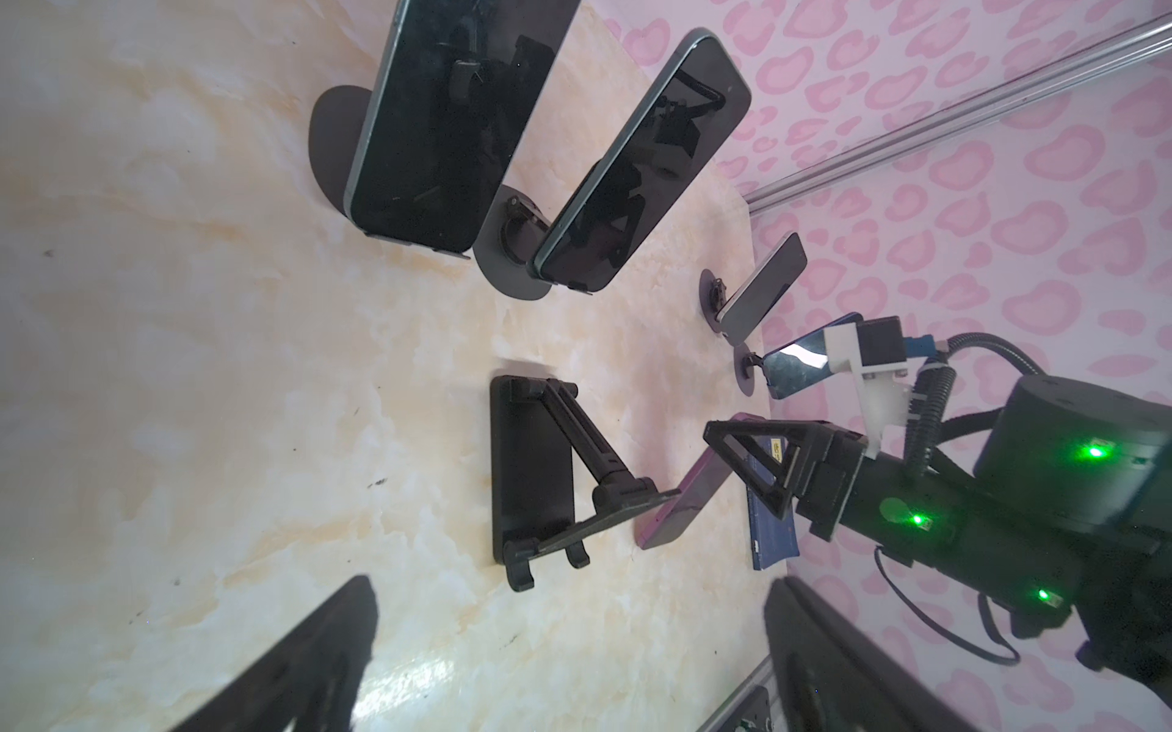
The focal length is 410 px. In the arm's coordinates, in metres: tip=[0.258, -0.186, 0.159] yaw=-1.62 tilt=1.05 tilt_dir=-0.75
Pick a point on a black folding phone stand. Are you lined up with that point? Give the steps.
Black folding phone stand: at (543, 425)
Where the gripper would land if lowered vertically: (319, 545)
Offset right in the image ≈ 0.133 m
Offset up in the image ≈ 0.064 m
Image right, in the arm's axes = (cos(yaw), sin(yaw)) = (cos(-1.62), sin(-1.62)) = (-0.049, -0.999)
Image up, in the arm's axes = (-sin(yaw), cos(yaw)) = (0.999, -0.049)
Move = offset right × image right + offset up × image up = 0.133 × (-0.049, -0.999) + 0.064 × (0.999, -0.049) = (0.057, -0.136) m
New position = tip + move = (0.258, -0.186) + (0.057, -0.136) = (0.315, -0.322) m
Distance to move = √(0.057² + (-0.136)²) = 0.147 m
Lined up (within 0.02 m)? 0.147 ≥ 0.02, so no
